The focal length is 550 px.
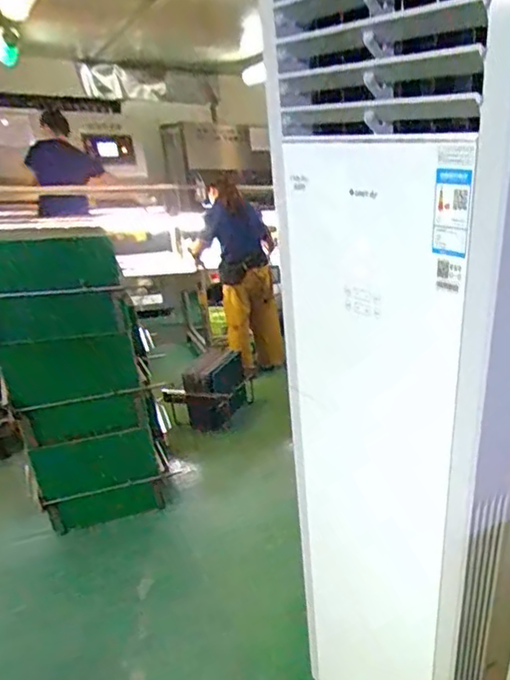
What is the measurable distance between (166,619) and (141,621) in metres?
0.09

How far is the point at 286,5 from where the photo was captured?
94.9 cm

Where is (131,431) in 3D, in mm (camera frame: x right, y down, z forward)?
(-525, 448, 2608)

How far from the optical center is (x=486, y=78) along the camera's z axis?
26.80 inches

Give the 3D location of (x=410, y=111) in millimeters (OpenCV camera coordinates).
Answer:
(228, -306, 845)

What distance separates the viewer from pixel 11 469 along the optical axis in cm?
261.6

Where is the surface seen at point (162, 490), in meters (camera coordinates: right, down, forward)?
(-0.417, 0.727, 2.628)

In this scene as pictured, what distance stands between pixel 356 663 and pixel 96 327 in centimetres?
171.5

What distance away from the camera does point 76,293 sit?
2361mm

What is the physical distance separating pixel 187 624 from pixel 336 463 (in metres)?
1.09

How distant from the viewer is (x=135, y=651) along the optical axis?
1871 mm

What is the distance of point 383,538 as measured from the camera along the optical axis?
1.43 metres

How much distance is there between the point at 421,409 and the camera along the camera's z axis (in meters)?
1.21

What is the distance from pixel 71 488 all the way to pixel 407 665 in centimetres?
171.2

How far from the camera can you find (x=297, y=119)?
1.03 metres

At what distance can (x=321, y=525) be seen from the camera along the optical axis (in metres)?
1.46
